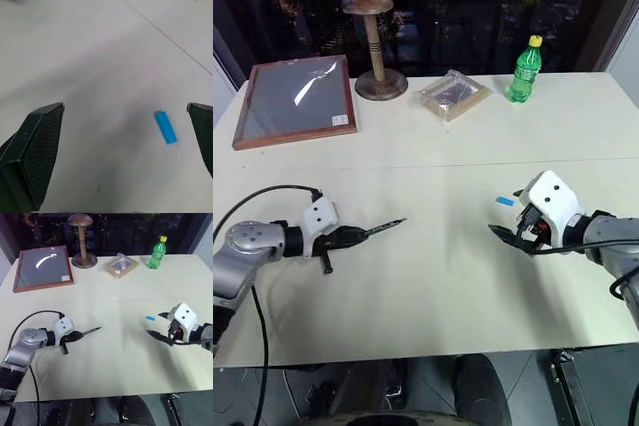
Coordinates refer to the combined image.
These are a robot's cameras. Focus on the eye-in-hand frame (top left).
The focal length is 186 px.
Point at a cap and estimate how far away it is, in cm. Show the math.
Position in the image: (165, 126)
Endpoints: (158, 110), (173, 143)
Size in the image = √((173 − 158)² + (143 − 110)²) = 36 px
True size ≈ 3.7 cm
Depth = focal length × true size / size in the image = 186 × 3.7 / 36 = 19.1 cm
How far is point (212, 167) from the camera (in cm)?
8.0
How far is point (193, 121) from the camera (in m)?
0.098
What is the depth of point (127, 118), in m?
0.185
